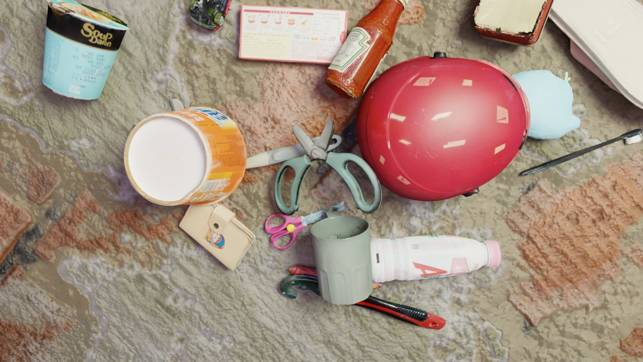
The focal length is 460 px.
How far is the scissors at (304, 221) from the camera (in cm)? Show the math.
Opposite edges: (264, 223), (344, 209)
True size across the view: about 12.9 cm
Size in the image = sqrt((344 - 264)^2 + (223 - 209)^2) = 81 px
Distance = focal length * true size / size in the image = 460 * 12.9 / 81 = 73.3 cm
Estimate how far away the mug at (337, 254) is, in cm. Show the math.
Opposite edges: (337, 215), (350, 305)
True size across the view: about 13.4 cm
Size in the image = sqrt((350 - 337)^2 + (305 - 215)^2) = 91 px
Distance = focal length * true size / size in the image = 460 * 13.4 / 91 = 67.7 cm
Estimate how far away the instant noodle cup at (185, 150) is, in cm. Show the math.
Opposite edges: (123, 157), (247, 157)
True size across the view: about 17.3 cm
Size in the image = 247 - 123 = 124 px
Distance = focal length * true size / size in the image = 460 * 17.3 / 124 = 64.2 cm
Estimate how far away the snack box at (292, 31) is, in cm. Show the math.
Opposite edges: (239, 31), (345, 38)
True size across the view: about 15.8 cm
Size in the image = sqrt((345 - 239)^2 + (38 - 31)^2) = 106 px
Distance = focal length * true size / size in the image = 460 * 15.8 / 106 = 68.6 cm
